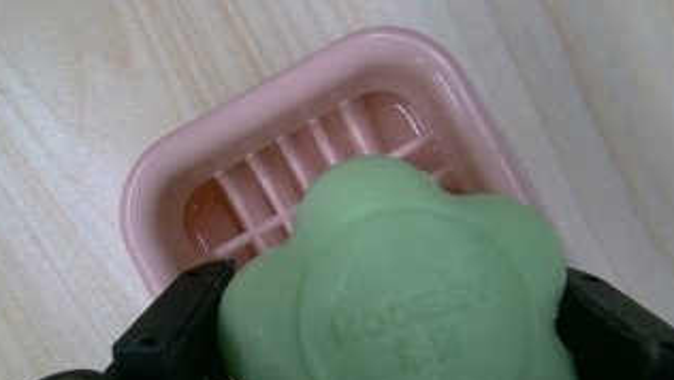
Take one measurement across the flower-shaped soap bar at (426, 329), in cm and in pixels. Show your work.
Actual span ≈ 5.6 cm
Endpoints: (223, 352), (552, 316)
Apparent span = √((552 − 223)² + (352 − 316)²) = 331 px
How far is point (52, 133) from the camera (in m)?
0.134
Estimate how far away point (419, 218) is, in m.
0.073
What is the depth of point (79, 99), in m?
0.134
